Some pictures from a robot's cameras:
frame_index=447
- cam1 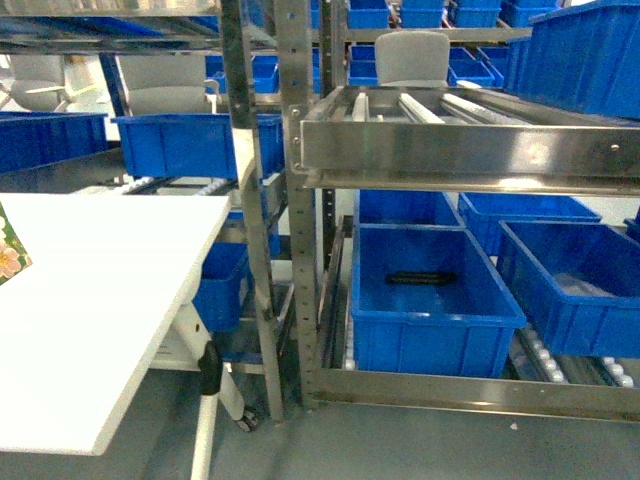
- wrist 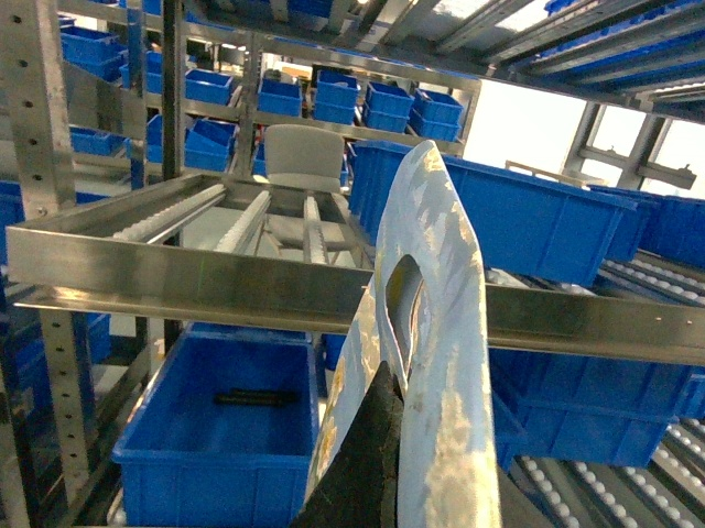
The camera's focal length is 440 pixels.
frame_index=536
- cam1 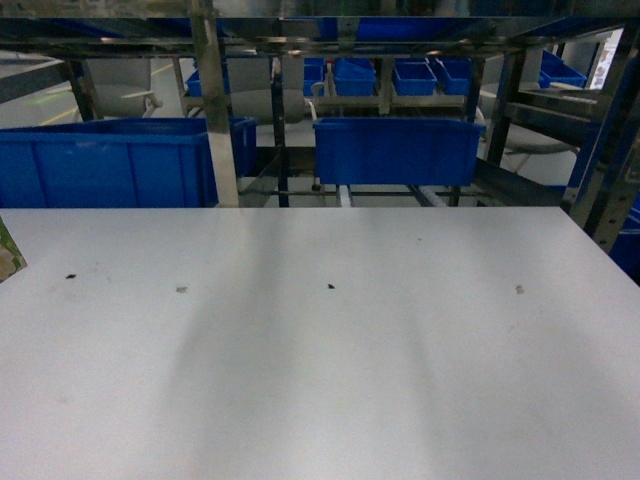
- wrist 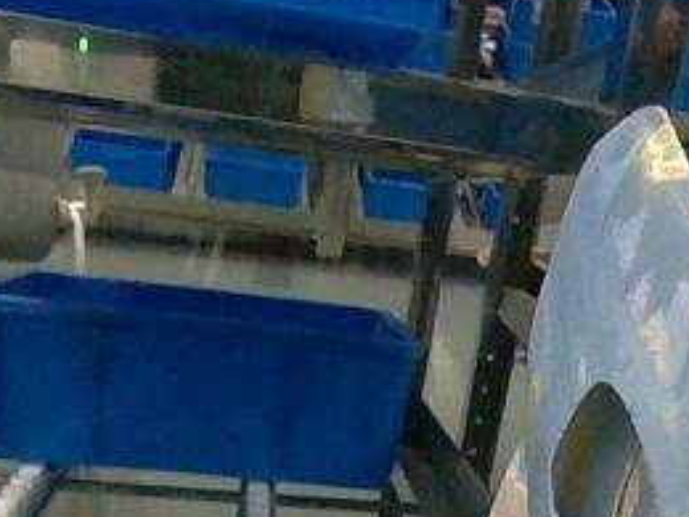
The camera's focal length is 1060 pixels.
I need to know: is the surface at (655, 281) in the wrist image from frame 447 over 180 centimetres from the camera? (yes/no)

No

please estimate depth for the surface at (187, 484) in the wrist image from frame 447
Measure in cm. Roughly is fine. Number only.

77

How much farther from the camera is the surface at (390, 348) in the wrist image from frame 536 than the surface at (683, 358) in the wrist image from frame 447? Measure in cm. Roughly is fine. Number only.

40

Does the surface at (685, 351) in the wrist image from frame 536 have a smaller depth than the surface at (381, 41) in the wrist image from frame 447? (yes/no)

Yes

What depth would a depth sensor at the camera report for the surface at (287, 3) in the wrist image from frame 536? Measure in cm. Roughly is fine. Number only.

63

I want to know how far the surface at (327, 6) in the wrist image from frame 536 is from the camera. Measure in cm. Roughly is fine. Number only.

63

